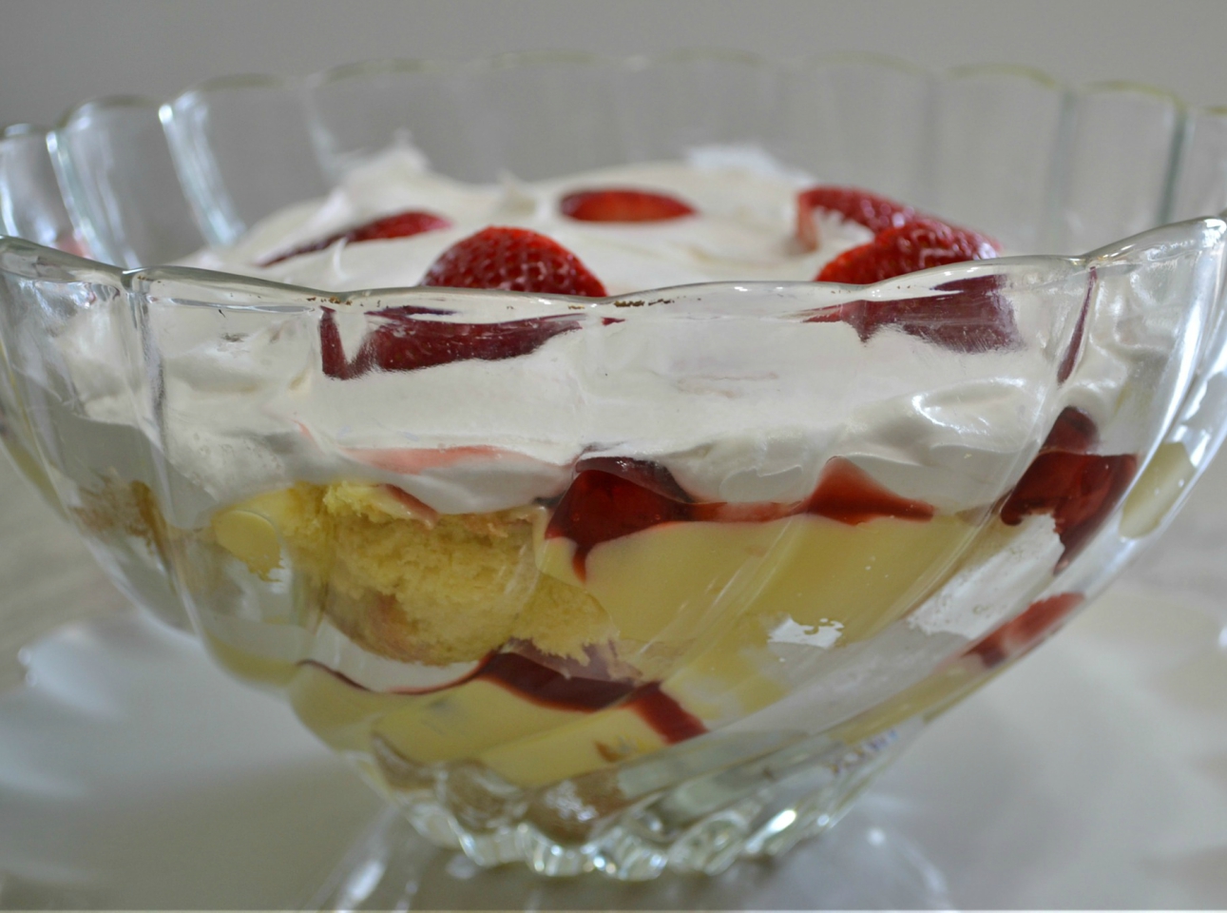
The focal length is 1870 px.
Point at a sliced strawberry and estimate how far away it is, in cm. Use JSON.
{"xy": [432, 341], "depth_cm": 31.4}
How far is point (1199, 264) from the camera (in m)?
0.334
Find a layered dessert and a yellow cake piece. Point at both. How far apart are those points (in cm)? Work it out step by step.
Layered dessert: at (623, 459), depth ≈ 31.7 cm
Yellow cake piece: at (412, 571), depth ≈ 33.5 cm
Gap in the image plane ≈ 4.3 cm
Depth gap = 33.5 − 31.7 = 1.8 cm
Straight-line distance = √(gap in the image plane² + depth gap²) = √(4.3² + 1.8²) = 4.7 cm
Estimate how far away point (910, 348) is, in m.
0.315
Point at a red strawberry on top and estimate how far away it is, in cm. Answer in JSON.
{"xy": [937, 316], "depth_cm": 31.3}
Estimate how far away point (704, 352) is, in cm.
31.3
